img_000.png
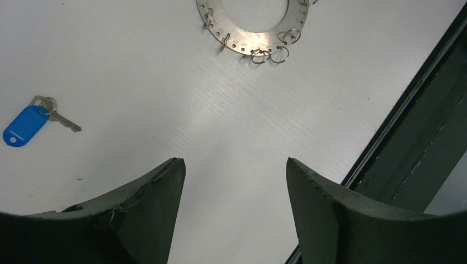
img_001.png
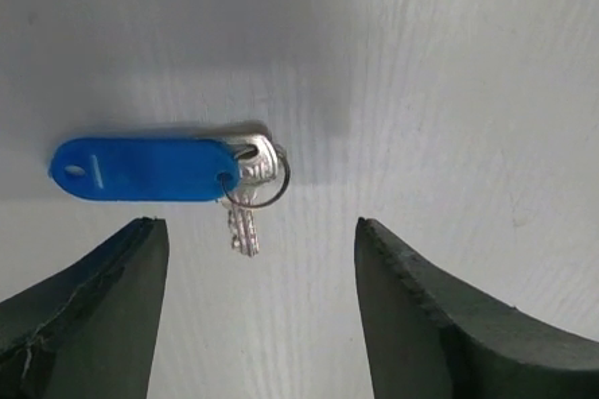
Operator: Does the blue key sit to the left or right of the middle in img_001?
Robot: Left.
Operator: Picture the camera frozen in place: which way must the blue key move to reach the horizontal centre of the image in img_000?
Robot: Right.
